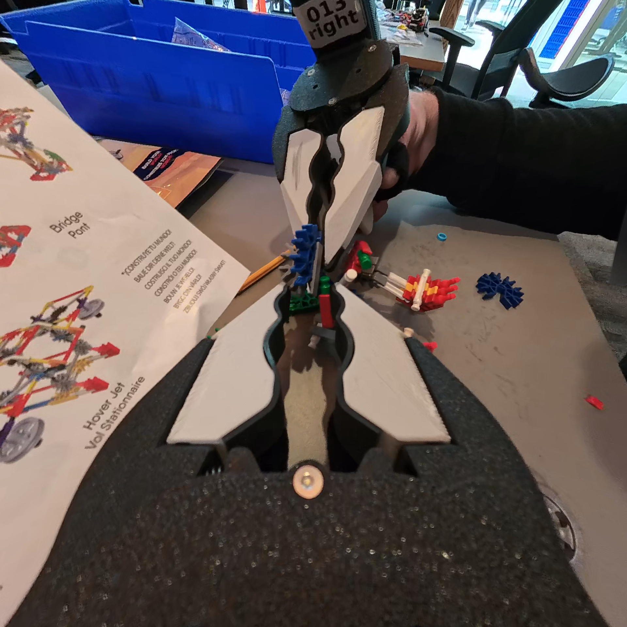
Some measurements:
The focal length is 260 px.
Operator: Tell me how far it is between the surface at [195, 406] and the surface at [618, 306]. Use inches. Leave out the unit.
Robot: 77
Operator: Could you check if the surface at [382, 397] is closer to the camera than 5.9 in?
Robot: yes
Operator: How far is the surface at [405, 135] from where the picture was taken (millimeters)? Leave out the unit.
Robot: 191
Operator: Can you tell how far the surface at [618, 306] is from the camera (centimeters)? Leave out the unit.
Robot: 129
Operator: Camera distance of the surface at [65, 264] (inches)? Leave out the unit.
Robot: 3
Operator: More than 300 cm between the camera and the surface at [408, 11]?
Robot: no
